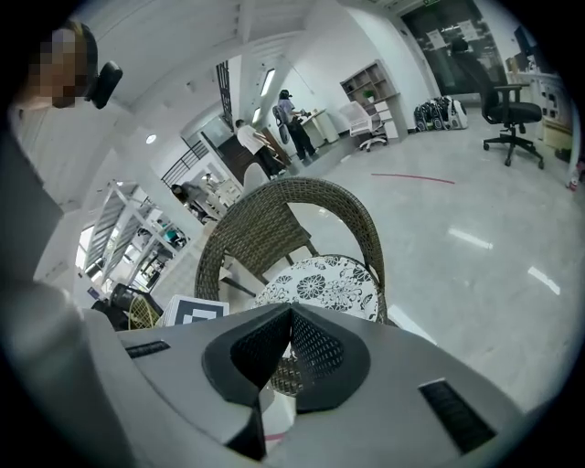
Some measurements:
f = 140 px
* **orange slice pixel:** can't see any orange slice
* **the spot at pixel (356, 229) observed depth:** 0.3 m
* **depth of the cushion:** 0.4 m
